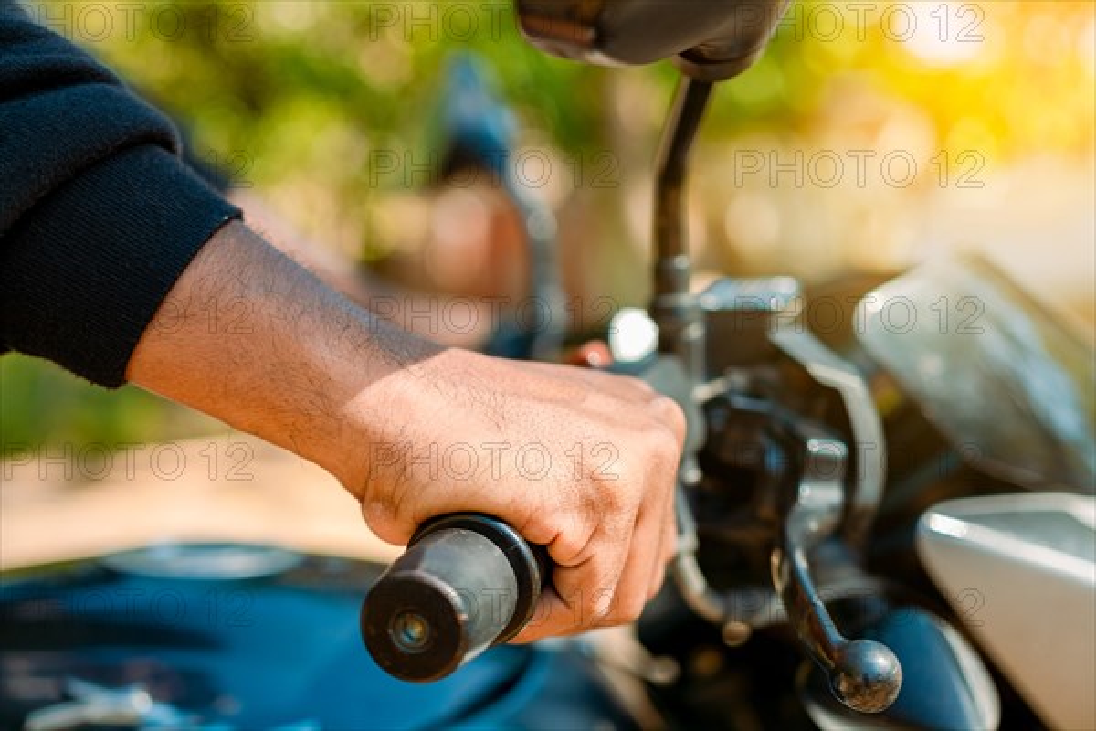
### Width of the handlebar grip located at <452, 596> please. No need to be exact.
I'd estimate 0.04 m.

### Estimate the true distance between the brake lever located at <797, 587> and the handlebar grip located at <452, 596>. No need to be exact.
0.15 m

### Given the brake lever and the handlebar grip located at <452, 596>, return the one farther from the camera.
The brake lever lies farther out.

